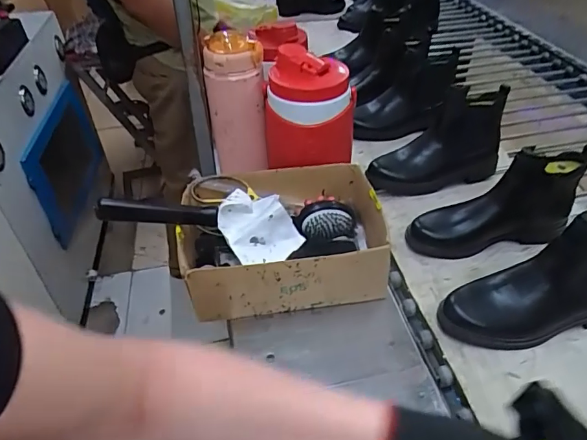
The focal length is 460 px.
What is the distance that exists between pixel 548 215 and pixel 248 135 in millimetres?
500

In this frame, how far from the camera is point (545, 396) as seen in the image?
0.34 metres

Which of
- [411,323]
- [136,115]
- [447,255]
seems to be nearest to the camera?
[411,323]

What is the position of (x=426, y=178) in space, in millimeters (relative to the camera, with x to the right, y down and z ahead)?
(256, -79, 861)

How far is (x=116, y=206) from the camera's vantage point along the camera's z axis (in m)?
0.59

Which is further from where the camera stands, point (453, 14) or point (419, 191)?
point (453, 14)

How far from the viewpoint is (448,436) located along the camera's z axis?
312 mm

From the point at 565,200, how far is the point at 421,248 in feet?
0.74

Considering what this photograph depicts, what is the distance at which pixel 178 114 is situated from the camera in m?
1.08

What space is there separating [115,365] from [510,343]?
50.6cm

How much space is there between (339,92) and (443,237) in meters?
0.28

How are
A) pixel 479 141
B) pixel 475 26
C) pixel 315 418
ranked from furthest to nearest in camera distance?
pixel 475 26 → pixel 479 141 → pixel 315 418

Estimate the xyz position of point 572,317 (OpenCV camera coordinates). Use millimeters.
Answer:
(371, 130, 589)

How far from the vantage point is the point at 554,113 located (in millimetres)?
1059

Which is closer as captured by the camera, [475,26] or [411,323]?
[411,323]

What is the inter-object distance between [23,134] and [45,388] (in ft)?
3.61

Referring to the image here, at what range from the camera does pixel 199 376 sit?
0.32 metres

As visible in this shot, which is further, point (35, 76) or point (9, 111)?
point (35, 76)

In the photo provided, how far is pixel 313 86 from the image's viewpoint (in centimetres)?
67.3

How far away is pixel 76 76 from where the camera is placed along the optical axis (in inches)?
67.64

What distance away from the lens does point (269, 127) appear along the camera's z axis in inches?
29.17

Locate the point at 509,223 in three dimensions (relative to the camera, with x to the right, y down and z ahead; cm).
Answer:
(33.6, 0.6, 69.4)

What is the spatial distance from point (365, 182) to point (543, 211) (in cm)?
27.7
